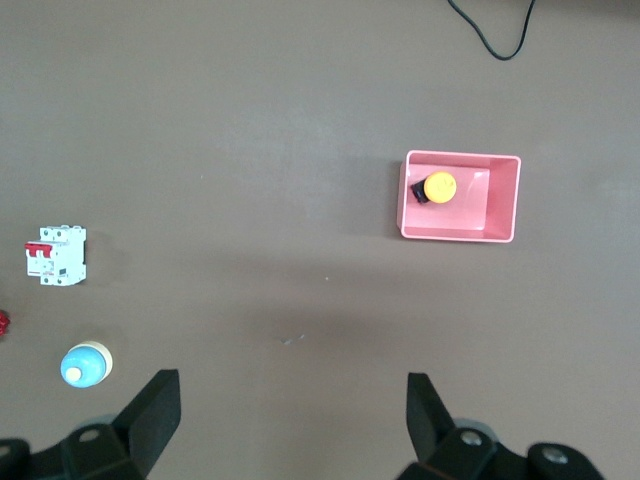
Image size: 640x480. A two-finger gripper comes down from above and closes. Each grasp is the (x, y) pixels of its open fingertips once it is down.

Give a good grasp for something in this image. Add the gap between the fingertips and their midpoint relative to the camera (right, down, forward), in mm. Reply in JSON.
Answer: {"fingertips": [[57, 286], [60, 224]], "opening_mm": 86, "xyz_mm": [-357, 19, 519]}

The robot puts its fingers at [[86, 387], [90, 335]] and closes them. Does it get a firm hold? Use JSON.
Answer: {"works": true}

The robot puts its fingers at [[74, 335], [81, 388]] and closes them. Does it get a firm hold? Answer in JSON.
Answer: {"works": true}

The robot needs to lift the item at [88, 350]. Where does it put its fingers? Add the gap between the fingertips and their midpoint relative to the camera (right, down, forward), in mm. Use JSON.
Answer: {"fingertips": [[72, 340], [108, 383]], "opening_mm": 82, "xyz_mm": [-342, 178, 565]}

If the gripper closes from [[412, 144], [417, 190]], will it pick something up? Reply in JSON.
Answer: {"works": false, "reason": "finger_hits_object"}

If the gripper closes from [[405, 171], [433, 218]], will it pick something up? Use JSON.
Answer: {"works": false, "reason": "slips"}

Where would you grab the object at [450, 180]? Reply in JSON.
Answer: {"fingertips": [[431, 164], [434, 210]]}

